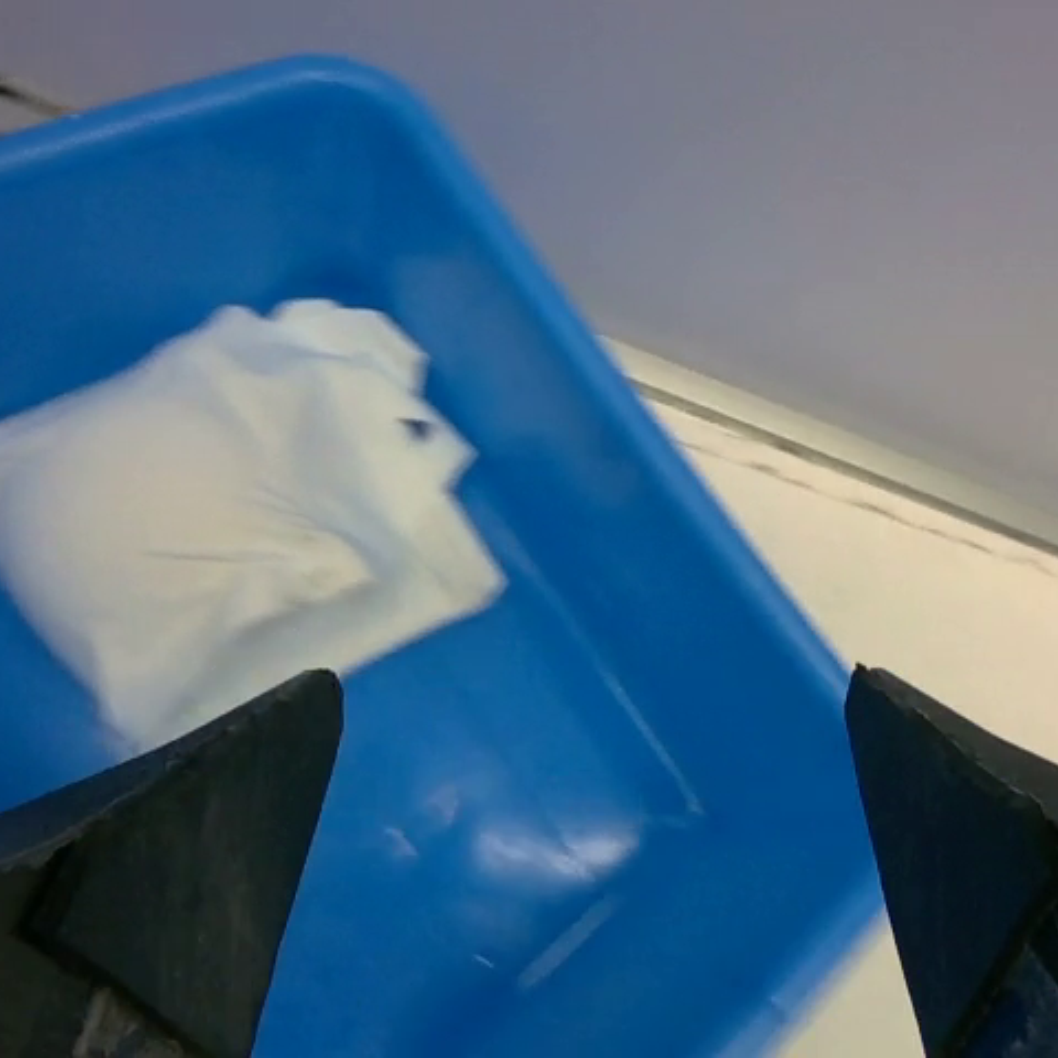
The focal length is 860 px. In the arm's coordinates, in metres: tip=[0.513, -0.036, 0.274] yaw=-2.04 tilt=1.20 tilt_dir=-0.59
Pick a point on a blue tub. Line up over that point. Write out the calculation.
Blue tub: at (673, 563)
Where the gripper would land: (454, 778)
Error right in the image ≈ 0.072 m
Error up in the image ≈ 0.079 m
Image right, in the arm's axes = (cos(yaw), sin(yaw)) = (cos(-2.04), sin(-2.04)) = (-0.452, -0.892)
Image up, in the arm's axes = (-sin(yaw), cos(yaw)) = (0.892, -0.452)
Move = error right × image right + error up × image up = 0.072 × (-0.452, -0.892) + 0.079 × (0.892, -0.452) = (0.038, -0.100) m
Target = tip + move = (0.513, -0.036) + (0.038, -0.100) = (0.551, -0.136) m
Length of the move = √(0.038² + (-0.100)²) = 0.107 m
Lined up before moving (within 0.02 m)? 0.107 ≥ 0.02, so no
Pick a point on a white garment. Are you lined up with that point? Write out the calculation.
White garment: at (223, 519)
Where the gripper would land: (454, 778)
Error right in the image ≈ -0.101 m
Error up in the image ≈ 0.091 m
Image right, in the arm's axes = (cos(yaw), sin(yaw)) = (cos(-2.04), sin(-2.04)) = (-0.452, -0.892)
Image up, in the arm's axes = (-sin(yaw), cos(yaw)) = (0.892, -0.452)
Move = error right × image right + error up × image up = -0.101 × (-0.452, -0.892) + 0.091 × (0.892, -0.452) = (0.127, 0.049) m
Target = tip + move = (0.513, -0.036) + (0.127, 0.049) = (0.640, 0.013) m
Length of the move = √(0.127² + 0.049²) = 0.136 m
Lined up (within 0.02 m)? 0.136 ≥ 0.02, so no
